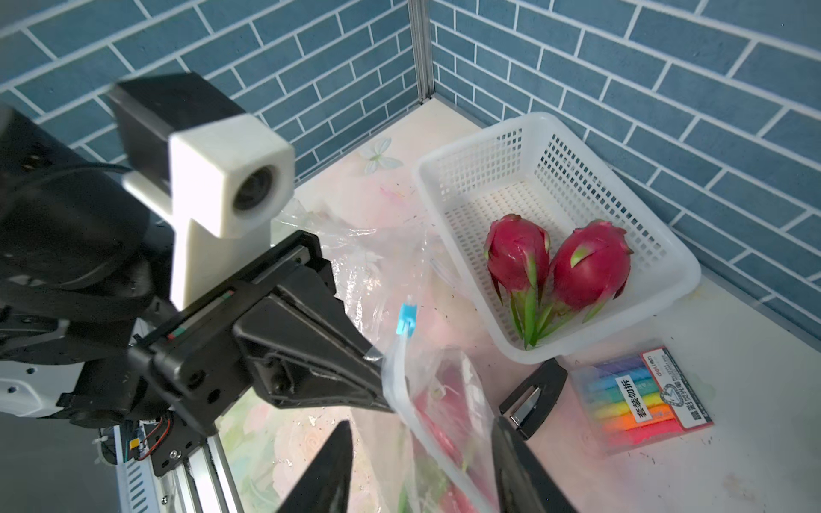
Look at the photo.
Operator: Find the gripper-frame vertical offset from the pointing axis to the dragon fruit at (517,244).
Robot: Down 0.066 m.
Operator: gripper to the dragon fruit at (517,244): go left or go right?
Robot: Right.
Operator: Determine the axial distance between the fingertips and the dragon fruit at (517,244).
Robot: Roughly 0.310 m.
